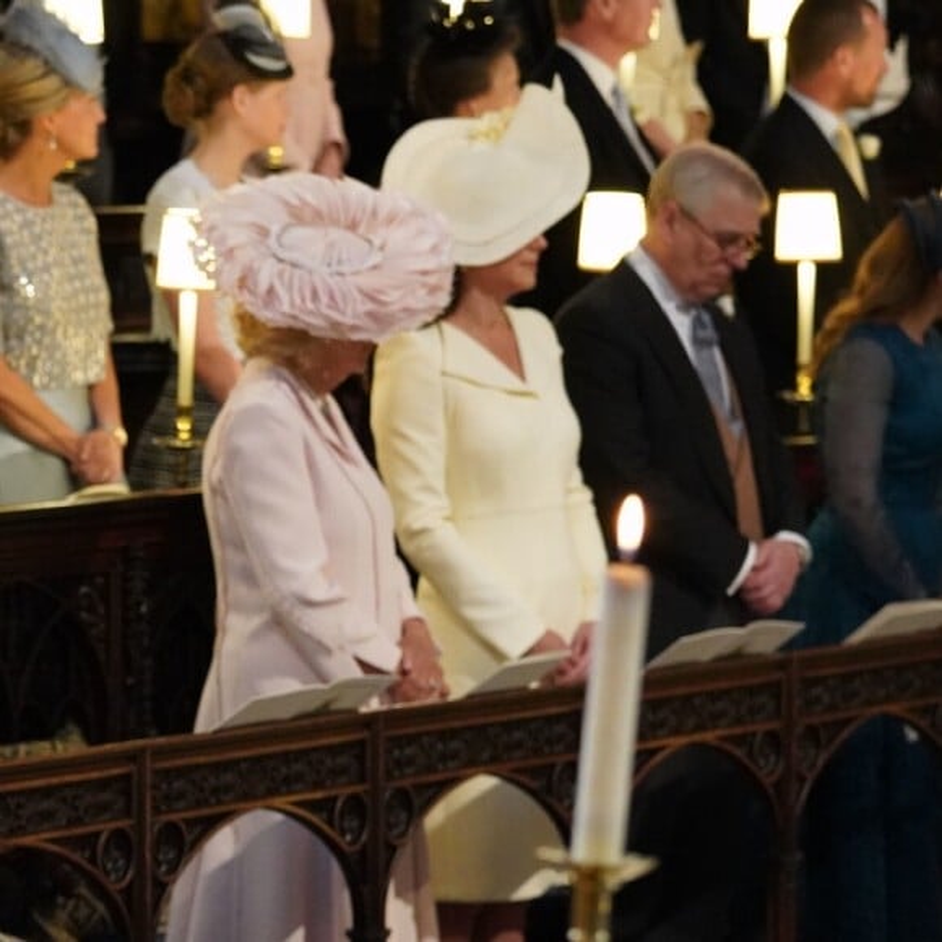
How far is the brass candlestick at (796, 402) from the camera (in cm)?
1472.6
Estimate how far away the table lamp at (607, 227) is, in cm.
1344.5
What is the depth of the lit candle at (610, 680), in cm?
361.1
